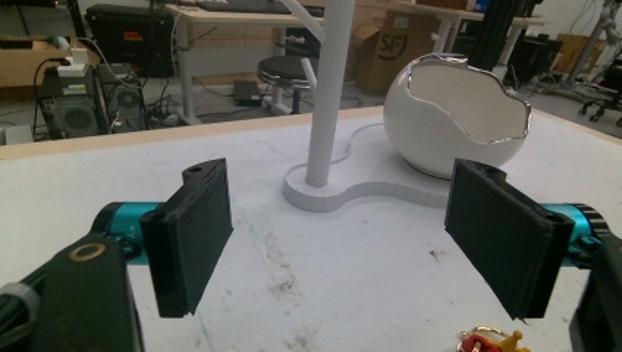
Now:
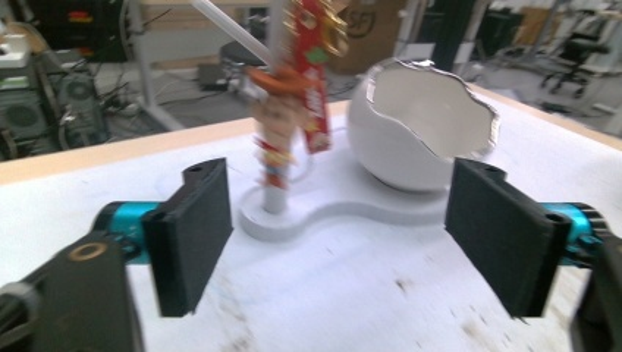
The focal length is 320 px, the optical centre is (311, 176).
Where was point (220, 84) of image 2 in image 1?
[254, 99]
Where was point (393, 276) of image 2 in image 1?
[427, 247]
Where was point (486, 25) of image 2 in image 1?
[521, 51]
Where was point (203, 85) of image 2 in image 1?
[237, 100]
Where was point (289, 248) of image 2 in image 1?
[329, 217]
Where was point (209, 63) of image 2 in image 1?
[244, 80]
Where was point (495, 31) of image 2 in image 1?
[530, 57]
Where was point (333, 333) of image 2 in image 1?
[370, 286]
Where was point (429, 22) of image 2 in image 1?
[461, 47]
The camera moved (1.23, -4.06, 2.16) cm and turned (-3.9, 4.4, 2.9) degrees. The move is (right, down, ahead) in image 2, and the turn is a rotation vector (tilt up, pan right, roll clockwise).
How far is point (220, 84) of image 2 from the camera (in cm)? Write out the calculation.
Match in image 1: (254, 99)
Lens distortion: small
Corrected for the turn = (254, 99) rotated by (3.9, -4.4, -2.9) degrees = (222, 78)
Shift in y = 78 - 84 = -6 px, too small to triangulate
Estimated depth ≈ 207.4 cm
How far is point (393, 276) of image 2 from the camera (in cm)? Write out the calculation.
Match in image 1: (427, 247)
Lens distortion: small
Corrected for the turn = (427, 247) rotated by (3.9, -4.4, -2.9) degrees = (401, 218)
Shift in y = 218 - 276 = -58 px
Pixels from centre = 218 - 176 = 42 px
Depth = (focal length · move down - pixels from centre · move ahead) / shift = (320 · (-4.06) - 42 · 2.16) / (-58) = (-1299.2 - 90.72) / (-58) = -1389.92 / (-58) = 24.0 cm
